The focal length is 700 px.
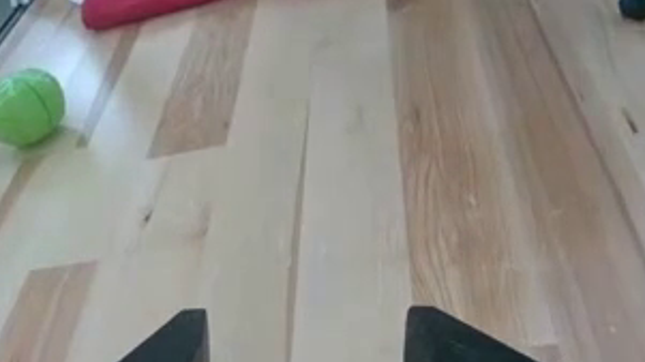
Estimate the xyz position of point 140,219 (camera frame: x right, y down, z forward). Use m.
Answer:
(-0.087, 0.018, 0.326)

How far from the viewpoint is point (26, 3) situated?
2.039 feet

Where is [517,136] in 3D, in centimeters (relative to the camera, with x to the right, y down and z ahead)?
(8.2, -1.9, 30.9)

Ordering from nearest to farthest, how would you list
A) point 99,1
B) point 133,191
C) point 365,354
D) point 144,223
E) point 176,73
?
point 365,354 → point 144,223 → point 133,191 → point 176,73 → point 99,1

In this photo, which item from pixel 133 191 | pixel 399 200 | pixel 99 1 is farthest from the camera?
pixel 99 1

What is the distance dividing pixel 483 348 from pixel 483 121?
243 mm

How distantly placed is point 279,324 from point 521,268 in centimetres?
8.8

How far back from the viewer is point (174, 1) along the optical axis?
0.509m

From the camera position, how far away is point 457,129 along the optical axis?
0.323 meters

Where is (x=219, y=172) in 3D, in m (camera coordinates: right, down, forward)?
(-0.051, -0.004, 0.340)

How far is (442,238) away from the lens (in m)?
0.272

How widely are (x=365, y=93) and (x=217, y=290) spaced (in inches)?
5.49

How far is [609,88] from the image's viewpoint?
31.8 centimetres

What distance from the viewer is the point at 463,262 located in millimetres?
260

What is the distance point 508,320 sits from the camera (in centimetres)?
23.6

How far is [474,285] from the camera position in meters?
0.250

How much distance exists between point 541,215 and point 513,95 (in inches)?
3.25

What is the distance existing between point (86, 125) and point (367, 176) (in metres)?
0.194

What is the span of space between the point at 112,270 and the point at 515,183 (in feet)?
0.574

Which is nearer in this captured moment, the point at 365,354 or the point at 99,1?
the point at 365,354

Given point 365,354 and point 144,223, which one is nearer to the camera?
point 365,354

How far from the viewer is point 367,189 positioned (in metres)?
0.304

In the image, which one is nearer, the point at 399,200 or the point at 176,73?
the point at 399,200
